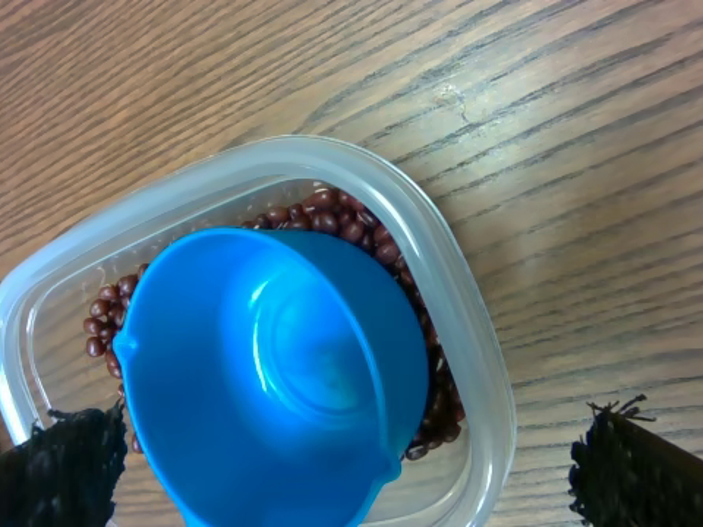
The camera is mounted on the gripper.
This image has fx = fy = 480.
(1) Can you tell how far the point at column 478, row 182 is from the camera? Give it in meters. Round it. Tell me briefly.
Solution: 0.17 m or so.
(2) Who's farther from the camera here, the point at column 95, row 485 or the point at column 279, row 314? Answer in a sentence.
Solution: The point at column 279, row 314 sits farther back.
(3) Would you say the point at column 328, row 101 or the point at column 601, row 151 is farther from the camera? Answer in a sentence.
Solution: My answer is the point at column 328, row 101.
